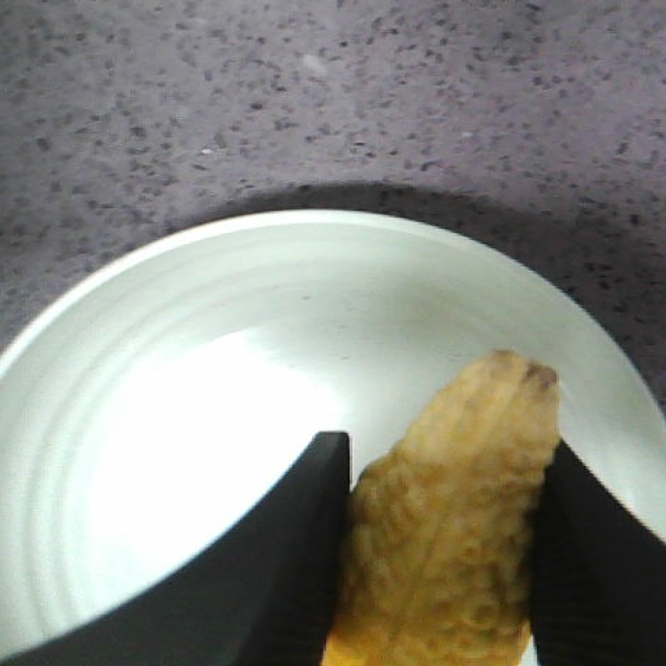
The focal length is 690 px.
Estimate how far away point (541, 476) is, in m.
0.101
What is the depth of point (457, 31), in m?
0.174
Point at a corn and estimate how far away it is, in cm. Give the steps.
Pixel: (434, 572)
Endpoints: (352, 498), (528, 525)
Size in the image = √((528 − 352)² + (525 − 498)²) = 178 px
True size ≈ 2.4 cm
Depth = focal length × true size ÷ size in the image = 690 × 2.4 ÷ 178 = 9.3 cm
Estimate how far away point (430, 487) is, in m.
0.091
